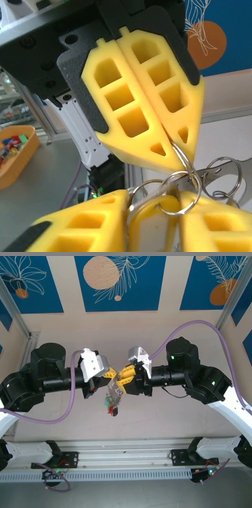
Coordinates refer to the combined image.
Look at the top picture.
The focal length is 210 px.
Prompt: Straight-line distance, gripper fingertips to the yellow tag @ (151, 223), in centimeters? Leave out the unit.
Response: 1

